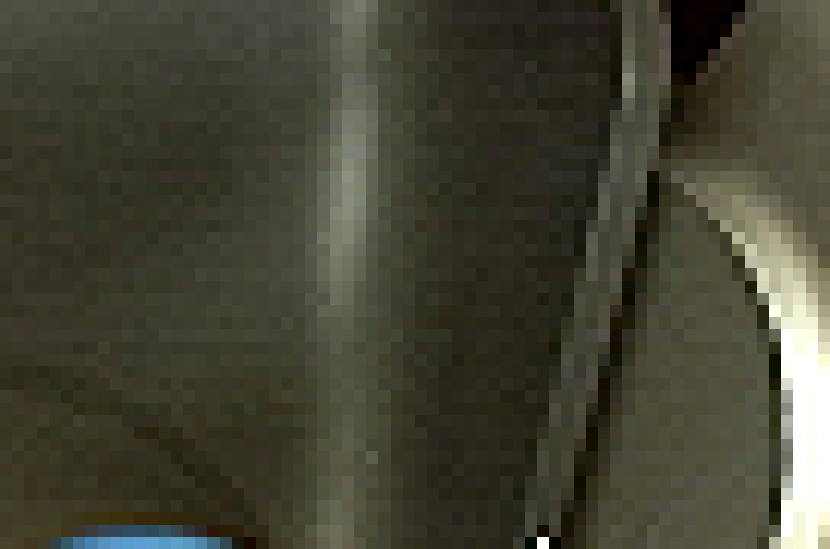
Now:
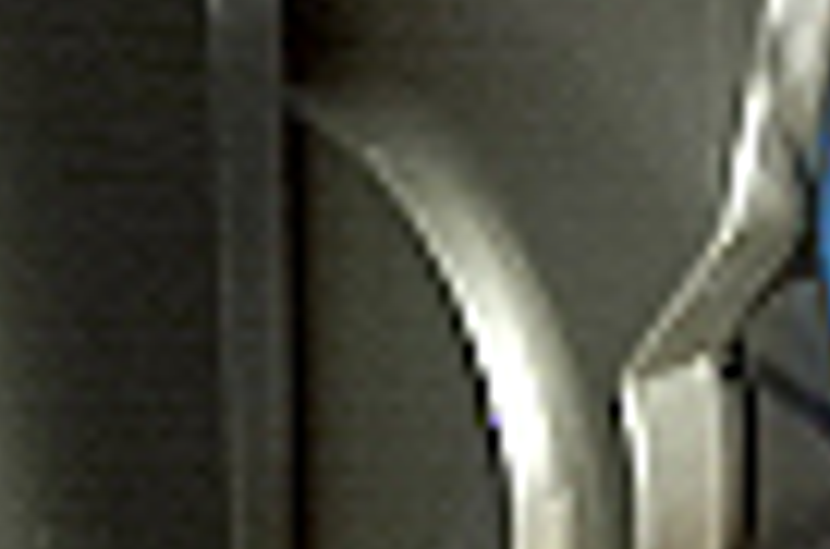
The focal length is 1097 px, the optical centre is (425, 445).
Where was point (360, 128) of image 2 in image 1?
[716, 196]
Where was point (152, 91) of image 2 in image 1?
[564, 142]
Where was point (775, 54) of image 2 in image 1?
out of view
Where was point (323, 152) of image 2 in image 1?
[680, 207]
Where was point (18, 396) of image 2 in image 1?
[387, 350]
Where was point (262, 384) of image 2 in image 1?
[589, 373]
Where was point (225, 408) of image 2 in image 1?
[558, 387]
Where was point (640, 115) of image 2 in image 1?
out of view
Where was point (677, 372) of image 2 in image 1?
out of view
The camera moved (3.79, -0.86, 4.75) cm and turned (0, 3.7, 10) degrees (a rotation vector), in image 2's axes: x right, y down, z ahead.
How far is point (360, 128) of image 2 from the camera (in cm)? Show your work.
In image 1: (716, 196)
Lens distortion: small
With the camera's turn undone = (716, 196) rotated by (0, -3.7, -10) degrees = (595, 159)
Disparity in x = 595 − 360 = 235 px
Pixels from centre = 595 − 425 = 170 px
Depth = (focal length × move right − pixels from centre × move ahead) / disparity = (1097 × 3.79 − 170 × 4.75) / 235 = (4157.63 − 807.5) / 235 = 3350.13 / 235 = 14.3 cm
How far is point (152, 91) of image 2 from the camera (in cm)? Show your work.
In image 1: (564, 142)
Lens distortion: small
With the camera's turn undone = (564, 142) rotated by (0, -3.7, -10) degrees = (439, 130)
Disparity in x = 439 − 152 = 287 px
Pixels from centre = 439 − 425 = 14 px
Depth = (focal length × move right − pixels from centre × move ahead) / disparity = (1097 × 3.79 − 14 × 4.75) / 287 = (4157.63 − 66.5) / 287 = 4091.13 / 287 = 14.3 cm
